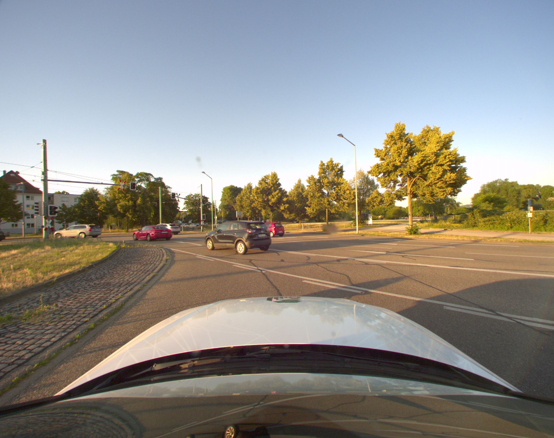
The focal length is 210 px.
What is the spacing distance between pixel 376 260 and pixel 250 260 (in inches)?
190

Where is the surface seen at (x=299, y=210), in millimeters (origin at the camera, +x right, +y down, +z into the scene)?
(3522, -1290, 39053)

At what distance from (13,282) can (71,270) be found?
3.98 ft

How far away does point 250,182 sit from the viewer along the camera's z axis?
46.1 metres

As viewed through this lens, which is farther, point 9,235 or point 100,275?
point 9,235

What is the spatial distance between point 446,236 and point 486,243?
4257 mm

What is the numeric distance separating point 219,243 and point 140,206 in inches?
1454

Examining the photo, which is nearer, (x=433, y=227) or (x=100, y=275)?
(x=100, y=275)

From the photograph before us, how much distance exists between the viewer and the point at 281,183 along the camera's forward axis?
3445 centimetres

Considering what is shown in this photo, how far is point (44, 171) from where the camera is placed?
690 inches

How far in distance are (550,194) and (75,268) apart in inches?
4419

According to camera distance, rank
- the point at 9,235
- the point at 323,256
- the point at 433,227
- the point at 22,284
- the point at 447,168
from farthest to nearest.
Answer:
1. the point at 9,235
2. the point at 433,227
3. the point at 447,168
4. the point at 323,256
5. the point at 22,284

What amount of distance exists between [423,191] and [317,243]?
1049 cm

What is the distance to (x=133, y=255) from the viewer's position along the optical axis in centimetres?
920

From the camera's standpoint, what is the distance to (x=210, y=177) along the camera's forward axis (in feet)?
122

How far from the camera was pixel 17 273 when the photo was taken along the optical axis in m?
5.58

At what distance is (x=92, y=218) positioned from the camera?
1779 inches

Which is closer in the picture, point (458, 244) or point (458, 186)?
point (458, 244)

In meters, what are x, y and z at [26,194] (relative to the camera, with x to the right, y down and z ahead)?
(-74.67, -6.69, 60.83)

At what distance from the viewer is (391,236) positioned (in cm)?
1818

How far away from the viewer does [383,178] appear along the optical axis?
19641 mm

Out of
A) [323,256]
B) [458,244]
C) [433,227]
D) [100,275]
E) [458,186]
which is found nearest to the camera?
[100,275]

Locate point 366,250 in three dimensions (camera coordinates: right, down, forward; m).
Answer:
(4.38, 1.63, 10.56)
